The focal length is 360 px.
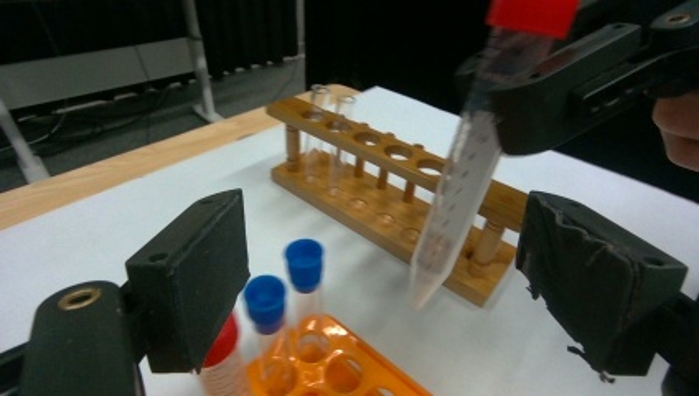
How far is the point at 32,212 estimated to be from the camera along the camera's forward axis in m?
0.351

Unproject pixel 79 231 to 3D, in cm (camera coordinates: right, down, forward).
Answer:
(-23.3, 2.9, 30.8)

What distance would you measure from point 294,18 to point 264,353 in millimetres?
2722

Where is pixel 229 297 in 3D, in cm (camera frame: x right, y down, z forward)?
(-2.9, 2.5, 8.9)

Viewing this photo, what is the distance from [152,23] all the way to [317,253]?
207.2cm

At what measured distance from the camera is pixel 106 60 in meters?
1.414

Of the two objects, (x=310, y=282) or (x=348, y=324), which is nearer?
(x=310, y=282)

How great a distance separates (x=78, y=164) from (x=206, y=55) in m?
1.012

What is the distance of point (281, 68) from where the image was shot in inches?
98.46

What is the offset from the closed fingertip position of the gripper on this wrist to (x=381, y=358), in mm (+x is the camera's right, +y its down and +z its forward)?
(7, 76, 70)

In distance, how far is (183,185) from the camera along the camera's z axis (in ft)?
1.204

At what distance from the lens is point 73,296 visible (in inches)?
2.47

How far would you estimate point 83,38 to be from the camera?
5.094 feet

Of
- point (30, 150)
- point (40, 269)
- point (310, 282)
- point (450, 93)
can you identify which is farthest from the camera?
point (30, 150)

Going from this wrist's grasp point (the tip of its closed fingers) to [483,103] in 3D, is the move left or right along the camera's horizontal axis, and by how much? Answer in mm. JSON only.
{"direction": "right", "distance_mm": 30}

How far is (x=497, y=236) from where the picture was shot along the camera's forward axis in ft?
0.815

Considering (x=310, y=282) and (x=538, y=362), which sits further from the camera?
(x=538, y=362)

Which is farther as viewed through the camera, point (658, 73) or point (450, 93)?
point (450, 93)

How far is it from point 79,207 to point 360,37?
115.2 cm

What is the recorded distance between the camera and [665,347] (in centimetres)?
6.1

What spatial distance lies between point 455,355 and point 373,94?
0.448 metres

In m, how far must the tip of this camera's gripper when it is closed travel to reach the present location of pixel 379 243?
0.202

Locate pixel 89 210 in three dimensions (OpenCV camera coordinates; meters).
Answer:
(-0.240, 0.011, 0.330)

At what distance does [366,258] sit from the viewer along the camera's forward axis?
0.303 meters

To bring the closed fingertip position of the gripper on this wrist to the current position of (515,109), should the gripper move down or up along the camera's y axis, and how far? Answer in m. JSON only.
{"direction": "up", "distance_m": 0.031}

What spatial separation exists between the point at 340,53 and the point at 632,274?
4.760 ft

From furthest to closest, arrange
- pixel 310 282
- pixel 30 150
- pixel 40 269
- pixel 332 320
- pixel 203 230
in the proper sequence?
1. pixel 30 150
2. pixel 40 269
3. pixel 332 320
4. pixel 310 282
5. pixel 203 230
